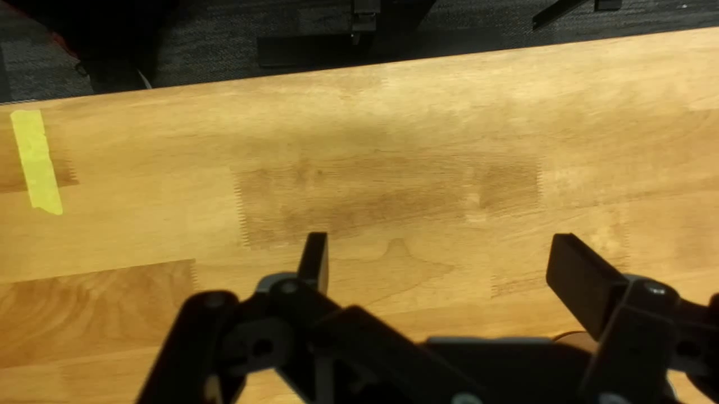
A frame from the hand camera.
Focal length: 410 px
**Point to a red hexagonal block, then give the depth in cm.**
This image doesn't seem to have a red hexagonal block in it.

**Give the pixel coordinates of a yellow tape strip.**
column 36, row 163

